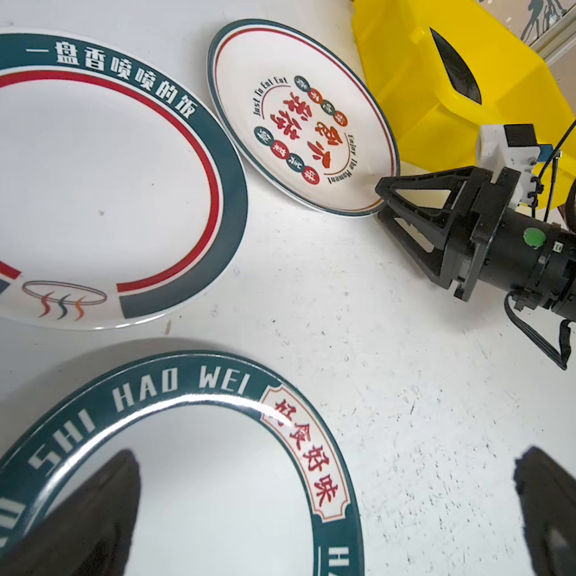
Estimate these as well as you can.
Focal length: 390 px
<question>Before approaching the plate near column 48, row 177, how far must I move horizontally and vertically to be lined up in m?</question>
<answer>0.15 metres to the left, then 0.02 metres up.</answer>
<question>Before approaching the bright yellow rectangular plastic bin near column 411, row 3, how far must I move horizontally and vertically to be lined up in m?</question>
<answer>0.09 metres to the right, then 0.12 metres up.</answer>
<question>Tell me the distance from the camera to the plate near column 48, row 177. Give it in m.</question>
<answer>Around 0.21 metres.</answer>
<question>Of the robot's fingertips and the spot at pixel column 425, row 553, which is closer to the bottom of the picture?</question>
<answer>The spot at pixel column 425, row 553.</answer>
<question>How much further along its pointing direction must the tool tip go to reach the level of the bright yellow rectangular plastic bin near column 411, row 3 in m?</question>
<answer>Around 0.40 metres.</answer>
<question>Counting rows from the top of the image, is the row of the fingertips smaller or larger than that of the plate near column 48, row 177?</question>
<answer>Larger.</answer>
